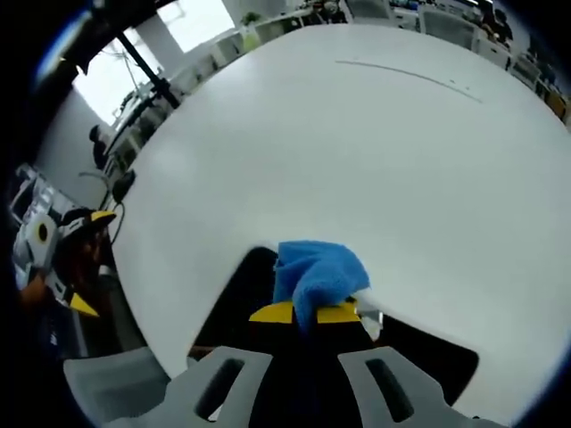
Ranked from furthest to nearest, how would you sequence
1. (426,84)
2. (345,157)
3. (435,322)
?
(426,84) → (345,157) → (435,322)

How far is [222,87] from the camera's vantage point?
0.38m

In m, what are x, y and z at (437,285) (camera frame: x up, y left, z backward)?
(-0.052, -0.109, -0.108)

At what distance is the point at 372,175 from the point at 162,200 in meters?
0.29

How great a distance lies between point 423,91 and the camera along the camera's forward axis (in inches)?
7.59

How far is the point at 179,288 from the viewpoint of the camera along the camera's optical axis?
170 millimetres

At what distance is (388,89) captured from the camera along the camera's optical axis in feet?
0.69

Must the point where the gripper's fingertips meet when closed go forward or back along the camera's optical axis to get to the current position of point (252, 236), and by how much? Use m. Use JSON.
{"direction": "forward", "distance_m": 0.042}

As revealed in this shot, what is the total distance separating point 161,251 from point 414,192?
0.30 meters

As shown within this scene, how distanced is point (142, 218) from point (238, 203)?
0.712 feet

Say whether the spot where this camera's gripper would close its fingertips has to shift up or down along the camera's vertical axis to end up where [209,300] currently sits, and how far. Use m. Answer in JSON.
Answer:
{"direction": "down", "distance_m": 0.024}

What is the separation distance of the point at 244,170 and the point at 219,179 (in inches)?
1.42

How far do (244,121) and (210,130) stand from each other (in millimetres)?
77

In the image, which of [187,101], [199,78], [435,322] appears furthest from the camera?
[199,78]

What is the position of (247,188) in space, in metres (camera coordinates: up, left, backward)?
(0.031, 0.051, -0.195)

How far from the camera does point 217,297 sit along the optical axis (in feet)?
0.50

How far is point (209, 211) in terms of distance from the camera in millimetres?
199

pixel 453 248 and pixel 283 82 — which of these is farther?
pixel 283 82

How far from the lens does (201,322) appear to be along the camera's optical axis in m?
0.15

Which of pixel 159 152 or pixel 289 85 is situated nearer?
pixel 289 85

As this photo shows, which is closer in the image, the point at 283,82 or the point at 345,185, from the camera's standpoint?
the point at 345,185

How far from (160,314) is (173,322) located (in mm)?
30

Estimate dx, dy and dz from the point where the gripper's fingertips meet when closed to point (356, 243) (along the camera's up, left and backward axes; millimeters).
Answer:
(35, -36, -13)

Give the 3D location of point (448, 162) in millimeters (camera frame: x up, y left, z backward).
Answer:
(57, -158, -142)

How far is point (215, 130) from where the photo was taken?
276mm

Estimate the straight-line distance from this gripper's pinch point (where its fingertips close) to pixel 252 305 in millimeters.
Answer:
50

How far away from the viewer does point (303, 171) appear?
18.3 cm
